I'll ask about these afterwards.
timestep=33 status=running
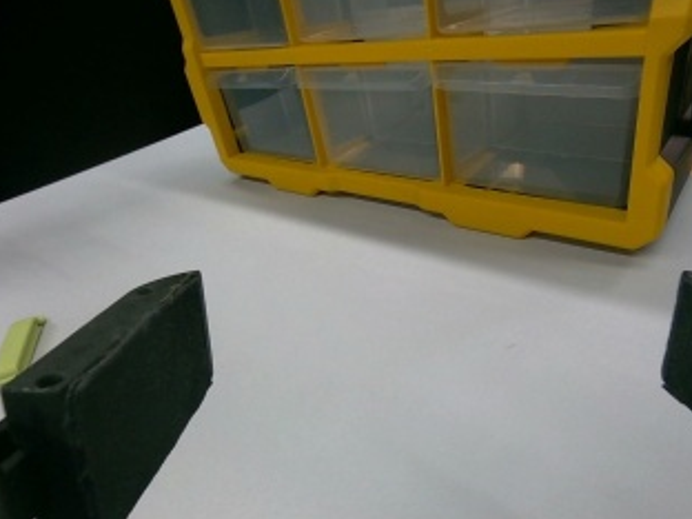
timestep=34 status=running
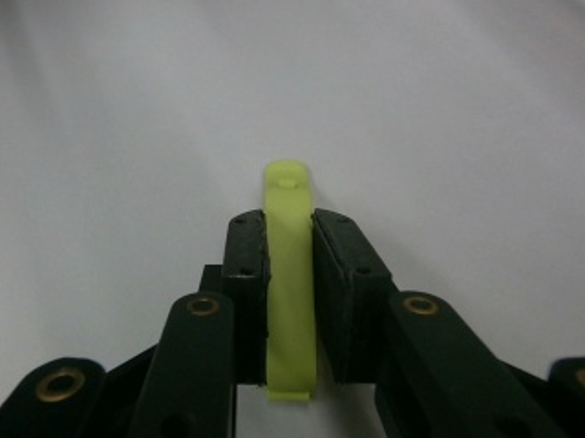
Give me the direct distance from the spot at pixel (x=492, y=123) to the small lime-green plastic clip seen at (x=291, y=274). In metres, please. Around 0.087 meters.
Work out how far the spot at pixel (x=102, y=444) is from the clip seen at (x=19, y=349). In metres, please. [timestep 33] Around 0.277 meters.
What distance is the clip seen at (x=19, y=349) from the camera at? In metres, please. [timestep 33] Around 0.294 meters.
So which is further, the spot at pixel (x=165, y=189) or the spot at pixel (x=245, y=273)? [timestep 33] The spot at pixel (x=165, y=189).
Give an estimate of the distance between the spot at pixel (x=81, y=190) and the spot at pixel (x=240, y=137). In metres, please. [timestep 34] Around 0.055 meters.
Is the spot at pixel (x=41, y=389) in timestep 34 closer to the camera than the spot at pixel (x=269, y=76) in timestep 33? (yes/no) Yes.
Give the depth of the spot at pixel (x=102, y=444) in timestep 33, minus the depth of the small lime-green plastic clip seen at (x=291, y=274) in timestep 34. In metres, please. -0.020 meters.
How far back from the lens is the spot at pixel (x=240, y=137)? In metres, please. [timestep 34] Around 0.130 meters.
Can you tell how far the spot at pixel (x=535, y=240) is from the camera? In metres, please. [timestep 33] Around 0.292 meters.
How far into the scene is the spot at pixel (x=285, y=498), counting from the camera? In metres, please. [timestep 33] Around 0.184 meters.
